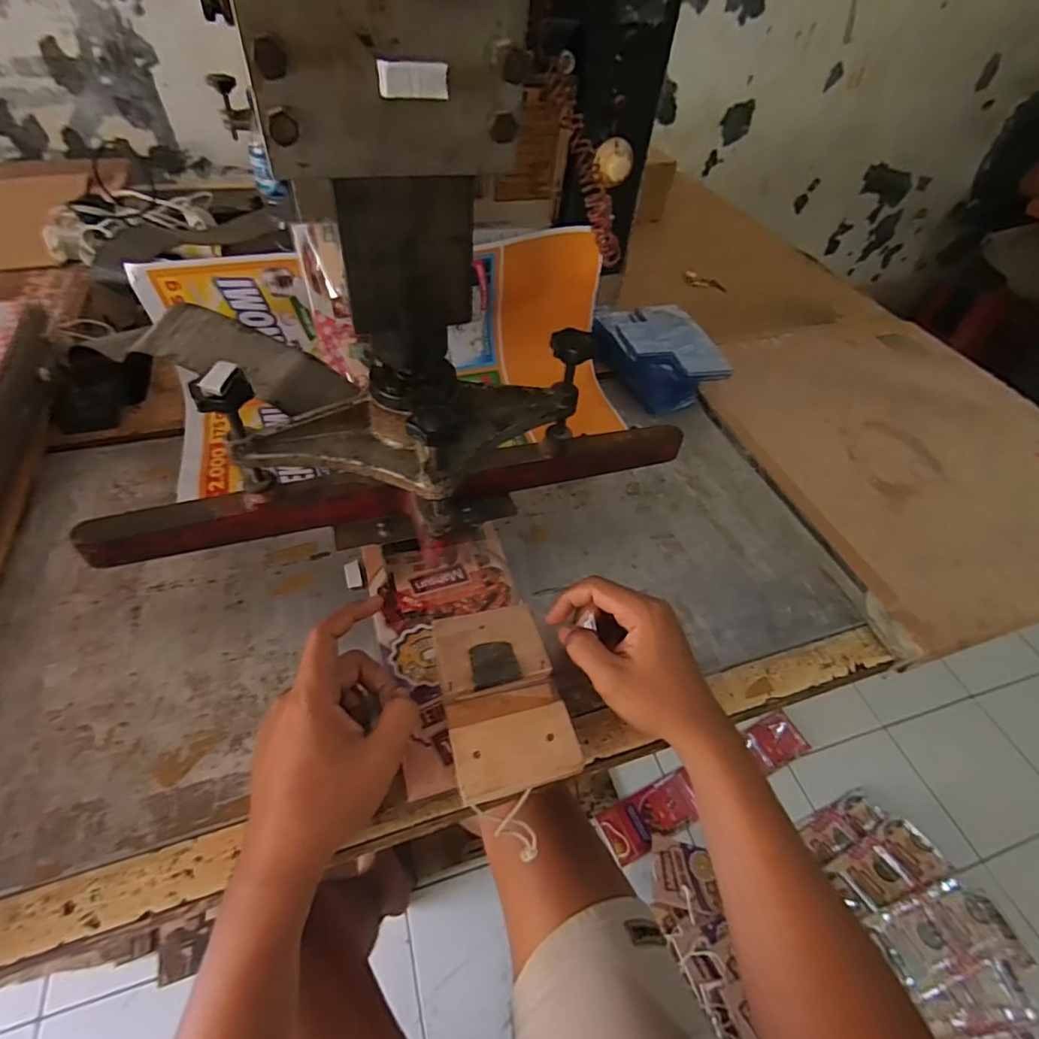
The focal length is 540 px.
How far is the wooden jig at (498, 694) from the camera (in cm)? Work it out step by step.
Opposite edges: (473, 613), (525, 792)
Actual size ≈ 13.1 cm
Size in the image = √((525 − 473)² + (792 − 613)²) = 186 px
Distance = focal length × actual size / size in the image = 540 × 13.1 / 186 = 38.0 cm
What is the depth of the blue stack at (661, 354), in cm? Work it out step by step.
Opposite edges: (601, 310), (686, 408)
Actual size ≈ 16.6 cm
Size in the image = √((686 − 601)² + (408 − 310)²) = 130 px
Distance = focal length × actual size / size in the image = 540 × 16.6 / 130 = 69.0 cm
